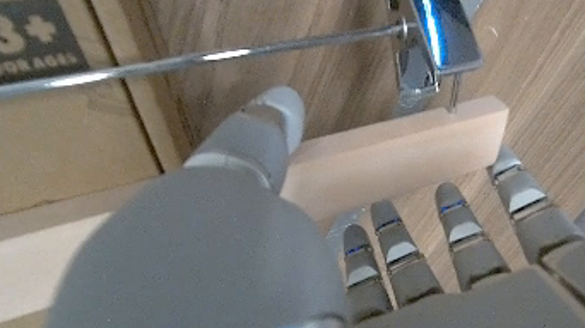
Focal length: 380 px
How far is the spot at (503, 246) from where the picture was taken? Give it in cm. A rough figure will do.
About 33 cm

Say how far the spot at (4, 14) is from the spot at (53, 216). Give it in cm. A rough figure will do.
About 5 cm

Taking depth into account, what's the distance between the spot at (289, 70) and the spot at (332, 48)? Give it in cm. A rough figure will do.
About 2 cm

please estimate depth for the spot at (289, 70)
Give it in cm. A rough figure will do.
About 20 cm

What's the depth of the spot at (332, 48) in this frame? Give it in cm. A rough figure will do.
About 19 cm

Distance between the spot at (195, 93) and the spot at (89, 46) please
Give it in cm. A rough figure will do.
About 8 cm

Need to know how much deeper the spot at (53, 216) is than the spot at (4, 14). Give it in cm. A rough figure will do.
About 2 cm

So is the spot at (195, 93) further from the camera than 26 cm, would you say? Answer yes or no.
No

